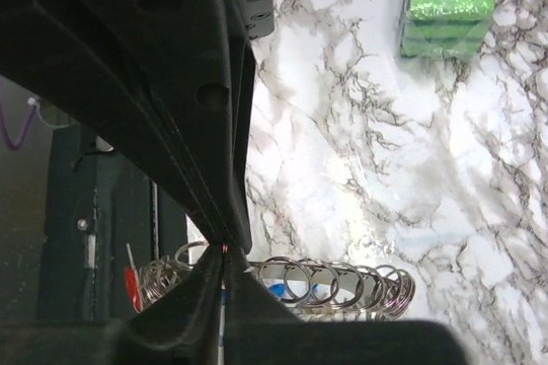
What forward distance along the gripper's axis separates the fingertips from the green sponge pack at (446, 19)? 27.9 cm
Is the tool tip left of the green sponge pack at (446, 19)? Yes
